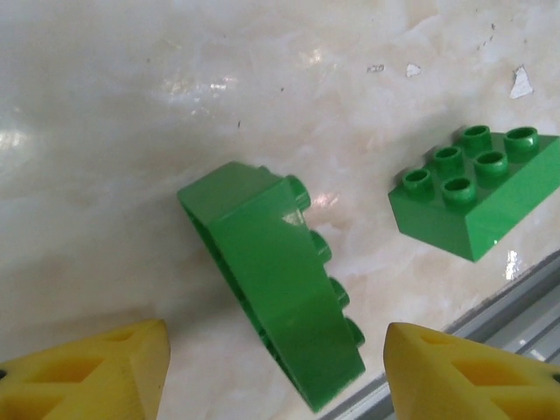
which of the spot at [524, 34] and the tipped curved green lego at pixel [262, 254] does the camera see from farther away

spot at [524, 34]

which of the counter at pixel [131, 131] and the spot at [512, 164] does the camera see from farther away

spot at [512, 164]

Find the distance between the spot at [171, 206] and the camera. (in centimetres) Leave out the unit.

9.2

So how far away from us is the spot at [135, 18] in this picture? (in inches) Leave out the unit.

3.1

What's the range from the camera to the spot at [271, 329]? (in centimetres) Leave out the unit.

7.9

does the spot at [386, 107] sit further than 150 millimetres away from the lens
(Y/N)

N

